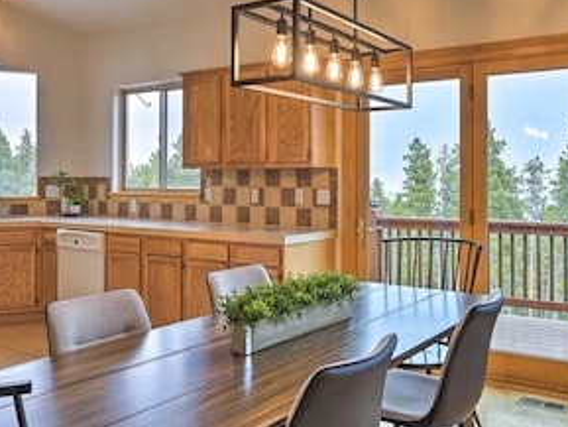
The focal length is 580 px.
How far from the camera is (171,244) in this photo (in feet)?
15.3

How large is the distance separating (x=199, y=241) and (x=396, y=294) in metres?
2.04

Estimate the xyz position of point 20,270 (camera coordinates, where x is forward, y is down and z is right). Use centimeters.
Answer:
(559, 49, -227)

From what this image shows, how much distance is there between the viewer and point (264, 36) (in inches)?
182

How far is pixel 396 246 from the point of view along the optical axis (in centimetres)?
377

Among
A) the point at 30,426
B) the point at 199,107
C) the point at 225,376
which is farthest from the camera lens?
the point at 199,107

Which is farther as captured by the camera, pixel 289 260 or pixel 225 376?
pixel 289 260

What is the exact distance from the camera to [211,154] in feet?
15.9

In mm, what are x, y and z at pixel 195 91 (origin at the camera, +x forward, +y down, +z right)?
(4954, -1018, -703)

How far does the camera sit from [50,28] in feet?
19.7

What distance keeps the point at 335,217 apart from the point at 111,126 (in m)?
2.83

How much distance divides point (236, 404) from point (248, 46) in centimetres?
368

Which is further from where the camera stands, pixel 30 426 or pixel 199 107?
pixel 199 107

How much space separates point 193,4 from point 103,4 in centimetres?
93

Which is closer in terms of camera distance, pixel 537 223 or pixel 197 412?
pixel 197 412

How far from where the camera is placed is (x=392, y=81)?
390cm

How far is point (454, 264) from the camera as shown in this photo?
352 centimetres

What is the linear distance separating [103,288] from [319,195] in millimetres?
2035

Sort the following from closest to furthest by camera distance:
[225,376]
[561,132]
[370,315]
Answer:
[225,376], [370,315], [561,132]

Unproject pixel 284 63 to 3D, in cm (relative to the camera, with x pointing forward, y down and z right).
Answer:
(199, -51, 1)

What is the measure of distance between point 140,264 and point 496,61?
314cm

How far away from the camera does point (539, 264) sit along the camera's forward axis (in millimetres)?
3463

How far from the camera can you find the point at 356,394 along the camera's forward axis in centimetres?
134
